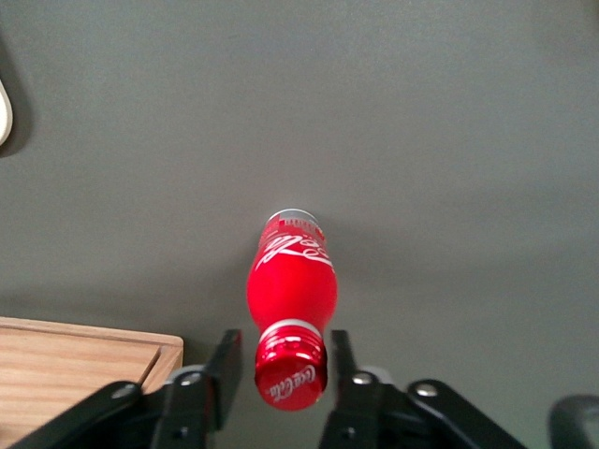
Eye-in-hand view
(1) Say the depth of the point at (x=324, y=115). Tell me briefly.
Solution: It's 28.6 centimetres away.
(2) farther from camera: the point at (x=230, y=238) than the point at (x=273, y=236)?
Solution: yes
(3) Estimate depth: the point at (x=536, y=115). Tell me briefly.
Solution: Somewhere near 29.7 centimetres.
